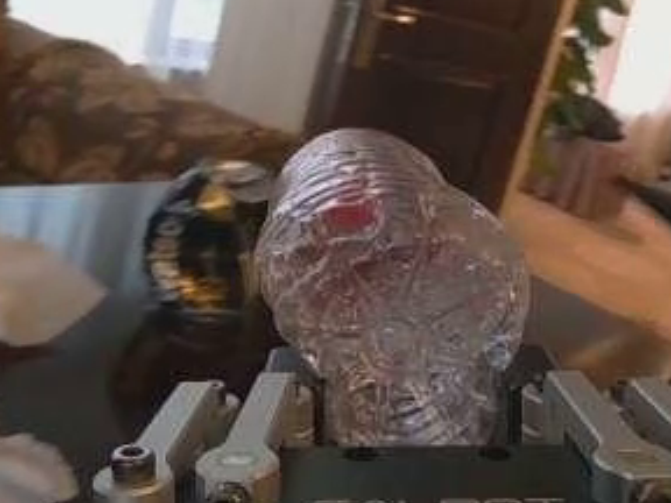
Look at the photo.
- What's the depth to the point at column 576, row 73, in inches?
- about 146.3 inches
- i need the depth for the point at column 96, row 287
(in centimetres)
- about 56.6 centimetres
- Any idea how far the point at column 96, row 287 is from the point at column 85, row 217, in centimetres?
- about 17.1 centimetres
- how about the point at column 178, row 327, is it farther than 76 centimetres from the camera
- no
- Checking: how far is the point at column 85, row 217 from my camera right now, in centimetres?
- about 72.2 centimetres
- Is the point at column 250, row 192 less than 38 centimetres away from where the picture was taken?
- no
